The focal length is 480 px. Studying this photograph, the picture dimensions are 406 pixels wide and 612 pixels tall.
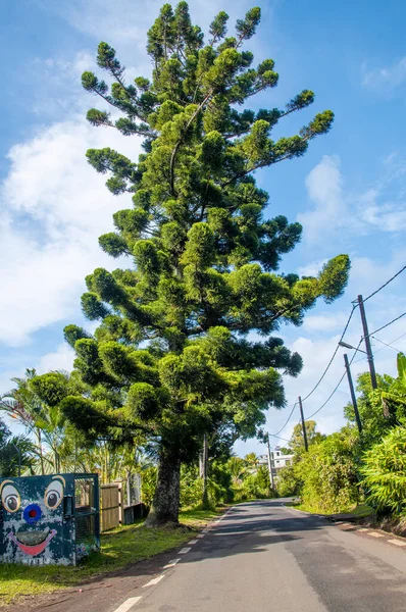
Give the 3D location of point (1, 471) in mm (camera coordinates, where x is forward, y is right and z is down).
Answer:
(9859, -4158, 3421)

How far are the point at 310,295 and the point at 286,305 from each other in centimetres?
96

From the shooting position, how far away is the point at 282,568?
21.6 feet

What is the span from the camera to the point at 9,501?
7840mm

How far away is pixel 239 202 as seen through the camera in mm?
19578

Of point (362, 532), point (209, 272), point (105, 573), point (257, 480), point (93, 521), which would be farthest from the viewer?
point (257, 480)

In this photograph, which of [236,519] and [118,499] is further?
[236,519]

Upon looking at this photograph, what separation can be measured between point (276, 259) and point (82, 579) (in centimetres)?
1599

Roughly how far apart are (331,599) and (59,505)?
4642mm

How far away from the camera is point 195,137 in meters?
17.4

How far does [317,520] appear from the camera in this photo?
14859 millimetres

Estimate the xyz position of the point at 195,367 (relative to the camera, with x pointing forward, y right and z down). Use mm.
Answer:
(13203, -211, 1706)

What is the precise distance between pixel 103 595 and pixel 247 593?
5.66 feet

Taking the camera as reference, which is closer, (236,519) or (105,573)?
(105,573)

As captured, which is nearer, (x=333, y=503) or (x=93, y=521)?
(x=93, y=521)

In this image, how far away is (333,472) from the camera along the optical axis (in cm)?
1630

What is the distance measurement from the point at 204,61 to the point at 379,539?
50.9 ft

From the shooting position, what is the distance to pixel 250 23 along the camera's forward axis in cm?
2022

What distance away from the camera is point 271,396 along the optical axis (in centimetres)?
1622

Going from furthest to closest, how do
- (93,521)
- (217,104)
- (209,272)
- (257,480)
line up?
(257,480) > (217,104) > (209,272) > (93,521)

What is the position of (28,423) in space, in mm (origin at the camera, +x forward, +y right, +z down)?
(18094, -6626, 4463)

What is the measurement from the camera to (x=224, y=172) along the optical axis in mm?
19453

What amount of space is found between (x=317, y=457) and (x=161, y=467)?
573 cm
